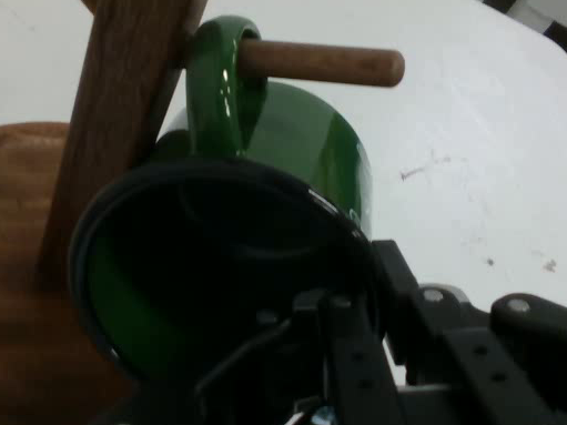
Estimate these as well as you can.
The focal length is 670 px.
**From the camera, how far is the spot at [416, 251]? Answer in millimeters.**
389 millimetres.

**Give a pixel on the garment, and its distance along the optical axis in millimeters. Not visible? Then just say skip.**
skip

